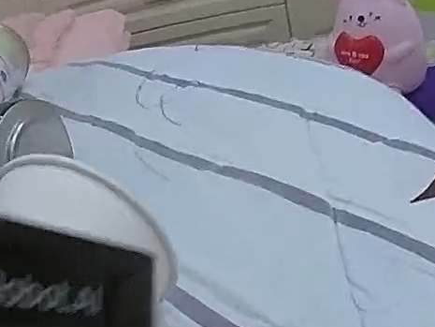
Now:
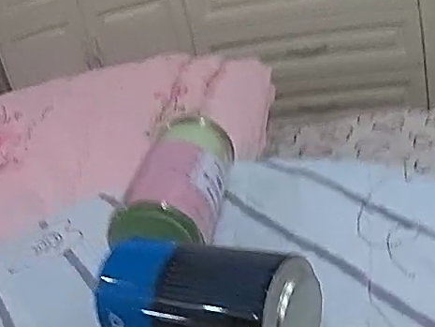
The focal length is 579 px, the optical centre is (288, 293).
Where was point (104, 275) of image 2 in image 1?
out of view
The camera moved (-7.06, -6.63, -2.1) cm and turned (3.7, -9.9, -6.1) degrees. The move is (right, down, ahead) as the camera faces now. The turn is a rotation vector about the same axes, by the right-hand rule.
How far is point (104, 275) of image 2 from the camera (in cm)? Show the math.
Same point in image 1: out of view, so can't triangulate
Depth ≈ 30.3 cm
